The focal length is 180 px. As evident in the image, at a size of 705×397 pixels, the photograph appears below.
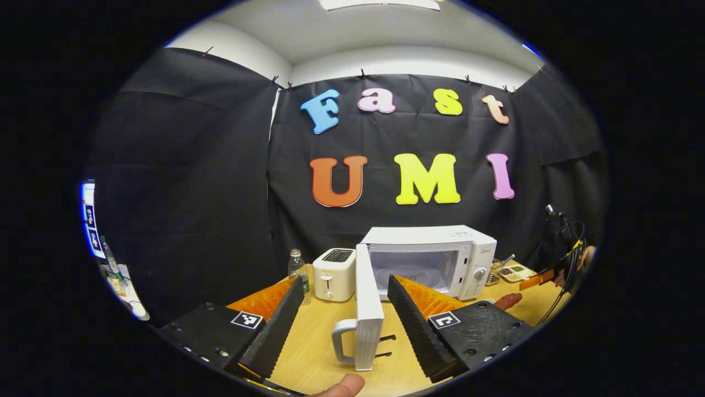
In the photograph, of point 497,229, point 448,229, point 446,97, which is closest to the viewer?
point 448,229

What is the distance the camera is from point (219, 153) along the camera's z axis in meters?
0.645

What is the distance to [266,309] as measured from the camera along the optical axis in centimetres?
8.1

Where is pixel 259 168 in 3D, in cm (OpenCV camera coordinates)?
(-47.9, -19.1, 83.1)

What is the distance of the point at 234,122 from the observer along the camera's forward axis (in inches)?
27.26

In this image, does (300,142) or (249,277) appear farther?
(300,142)

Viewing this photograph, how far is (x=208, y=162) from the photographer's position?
0.602 metres

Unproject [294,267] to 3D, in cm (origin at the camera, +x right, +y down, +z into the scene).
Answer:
(-15.2, 21.0, 43.4)

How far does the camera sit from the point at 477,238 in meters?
0.398

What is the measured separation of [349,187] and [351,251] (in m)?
0.386

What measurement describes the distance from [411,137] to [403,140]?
0.154 feet

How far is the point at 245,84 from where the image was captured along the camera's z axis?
69.5 centimetres

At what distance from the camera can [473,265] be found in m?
0.360

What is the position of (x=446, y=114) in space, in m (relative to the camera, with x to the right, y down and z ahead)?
(0.560, -0.562, 0.797)

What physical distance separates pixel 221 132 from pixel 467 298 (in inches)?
49.93

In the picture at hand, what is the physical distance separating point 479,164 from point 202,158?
139.1 cm

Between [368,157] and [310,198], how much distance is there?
1.250 ft

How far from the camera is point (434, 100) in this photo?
812mm

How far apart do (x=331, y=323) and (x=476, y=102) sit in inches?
56.36

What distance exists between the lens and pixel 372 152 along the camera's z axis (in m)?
0.883

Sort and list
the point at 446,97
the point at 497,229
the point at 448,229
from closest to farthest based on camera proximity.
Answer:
1. the point at 448,229
2. the point at 497,229
3. the point at 446,97

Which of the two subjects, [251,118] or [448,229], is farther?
[251,118]
